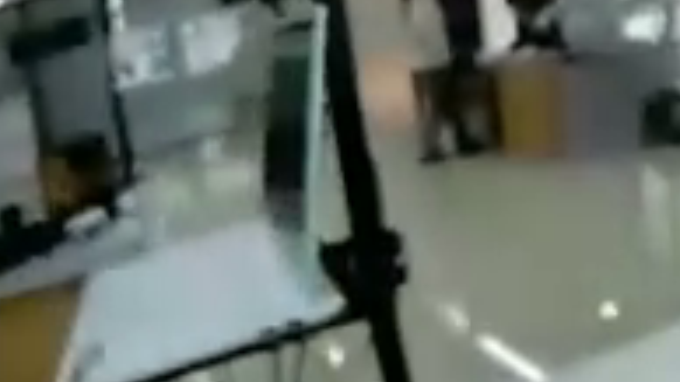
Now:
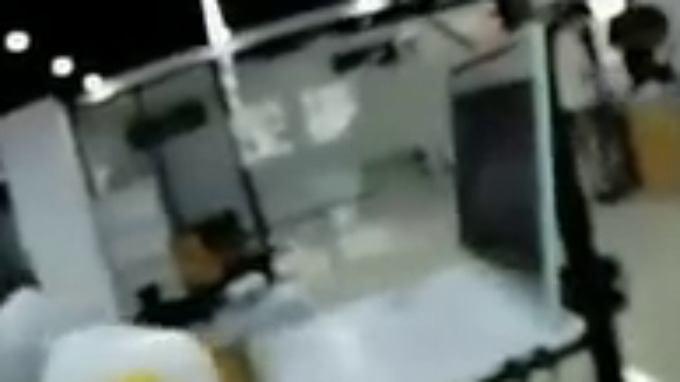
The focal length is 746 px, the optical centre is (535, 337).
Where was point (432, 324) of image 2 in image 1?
[213, 287]
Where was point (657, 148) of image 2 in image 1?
[524, 113]
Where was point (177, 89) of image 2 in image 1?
[62, 6]
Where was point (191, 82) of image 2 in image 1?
[77, 0]
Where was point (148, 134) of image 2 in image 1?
[28, 50]
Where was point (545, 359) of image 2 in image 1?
[298, 332]
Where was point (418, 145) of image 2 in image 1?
hidden
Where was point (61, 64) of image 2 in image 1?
out of view
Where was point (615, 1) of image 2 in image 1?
out of view
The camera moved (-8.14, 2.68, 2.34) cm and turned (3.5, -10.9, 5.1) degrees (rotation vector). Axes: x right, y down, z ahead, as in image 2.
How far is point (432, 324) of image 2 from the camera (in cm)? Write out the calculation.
Match in image 1: (213, 287)
Lens distortion: too large to triangulate
Depth by eye ≈ 73.4 cm
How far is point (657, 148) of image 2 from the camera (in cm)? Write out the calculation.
Match in image 1: (524, 113)
Lens distortion: too large to triangulate
Depth by eye ≈ 524.0 cm
